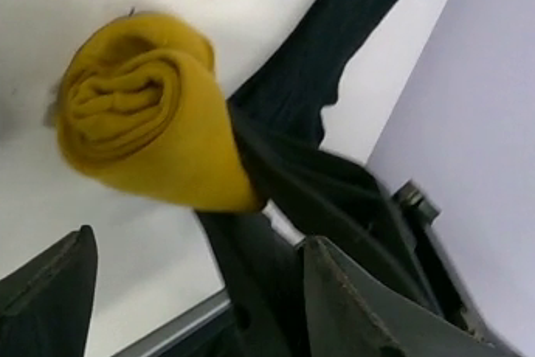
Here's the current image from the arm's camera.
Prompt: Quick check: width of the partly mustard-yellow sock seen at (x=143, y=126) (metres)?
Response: 0.052

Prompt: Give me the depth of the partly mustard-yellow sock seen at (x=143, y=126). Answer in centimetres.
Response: 16.8

